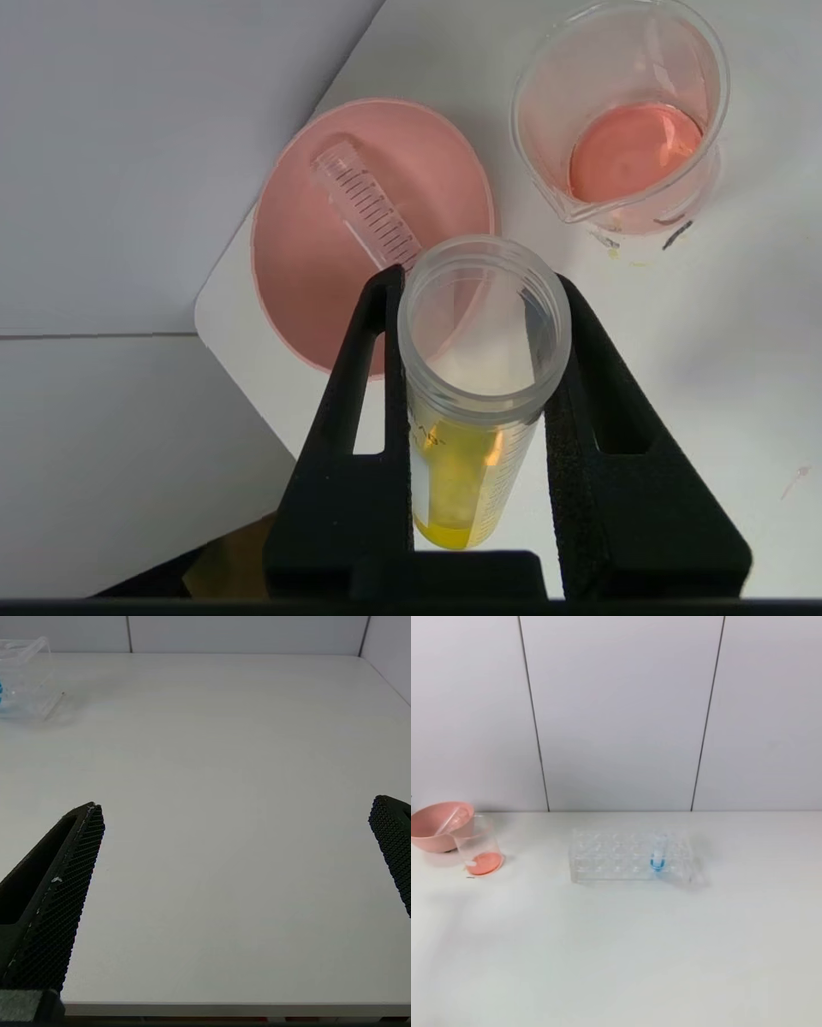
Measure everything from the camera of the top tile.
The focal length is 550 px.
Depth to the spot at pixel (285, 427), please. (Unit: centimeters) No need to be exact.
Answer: 41 centimeters.
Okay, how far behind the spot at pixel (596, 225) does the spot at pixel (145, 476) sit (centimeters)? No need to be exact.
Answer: 26 centimeters.
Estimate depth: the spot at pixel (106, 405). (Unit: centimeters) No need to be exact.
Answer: 45 centimeters.
